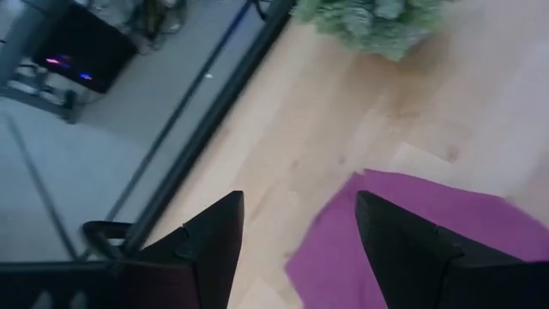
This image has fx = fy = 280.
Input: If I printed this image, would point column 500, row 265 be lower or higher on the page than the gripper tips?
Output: lower
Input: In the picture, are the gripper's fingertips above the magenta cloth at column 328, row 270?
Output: yes
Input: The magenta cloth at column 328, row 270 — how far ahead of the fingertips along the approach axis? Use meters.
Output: about 0.090 m
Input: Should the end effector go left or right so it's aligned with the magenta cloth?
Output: right
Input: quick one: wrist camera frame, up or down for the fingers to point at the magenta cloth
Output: down
